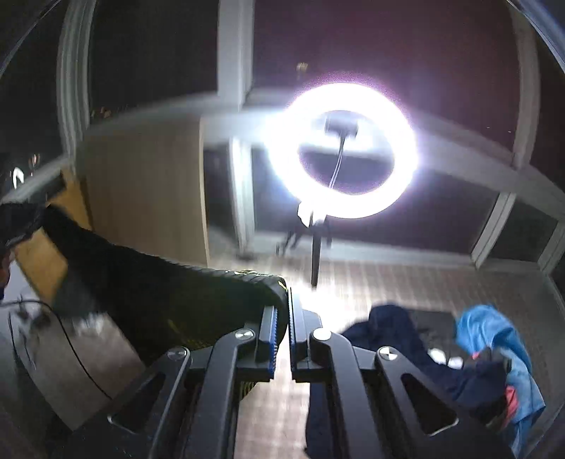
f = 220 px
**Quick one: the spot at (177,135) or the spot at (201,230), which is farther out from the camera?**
the spot at (201,230)

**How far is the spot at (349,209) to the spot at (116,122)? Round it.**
72 cm

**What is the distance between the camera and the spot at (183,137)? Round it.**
45 cm

